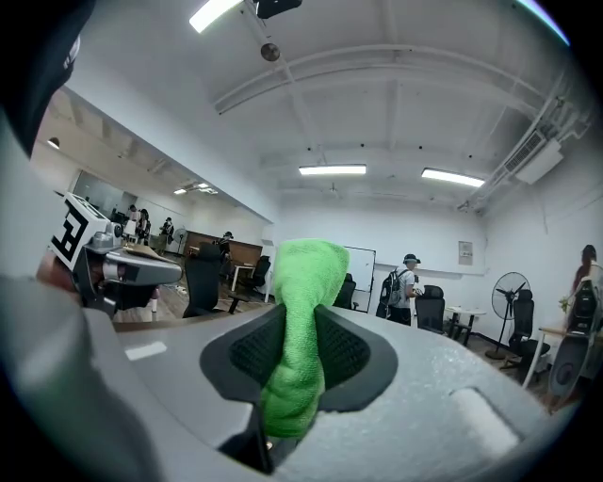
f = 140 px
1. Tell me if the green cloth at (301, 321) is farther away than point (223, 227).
No.
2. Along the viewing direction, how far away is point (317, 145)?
Around 237.1 centimetres.
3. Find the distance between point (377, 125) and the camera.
Around 176.2 centimetres.
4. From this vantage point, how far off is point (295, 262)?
Around 11.1 centimetres.
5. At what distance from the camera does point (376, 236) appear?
Around 307.4 centimetres.
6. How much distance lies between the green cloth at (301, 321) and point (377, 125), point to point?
Around 273.2 centimetres.
